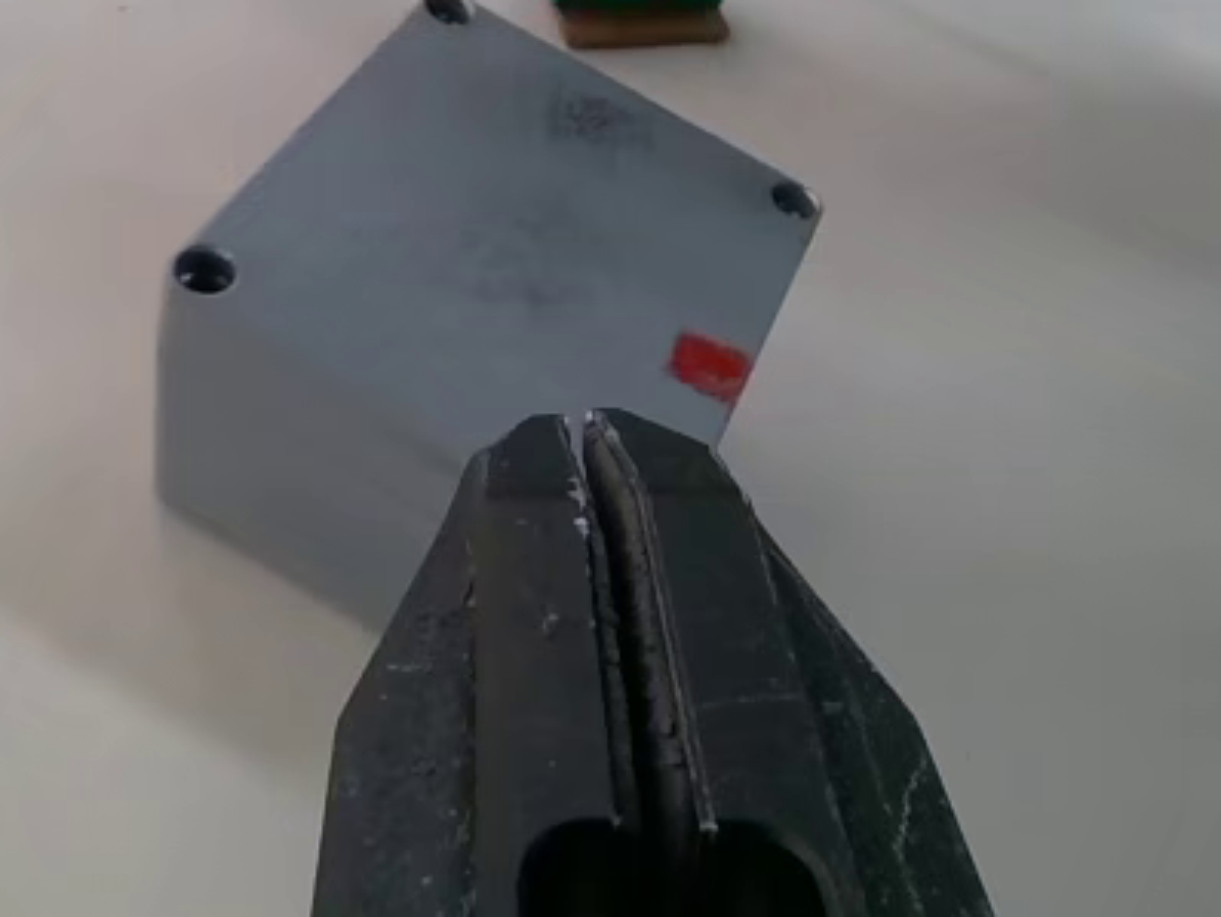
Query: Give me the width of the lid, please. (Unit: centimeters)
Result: 6.8 cm.
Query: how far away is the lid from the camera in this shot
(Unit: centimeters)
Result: 16.6 cm.
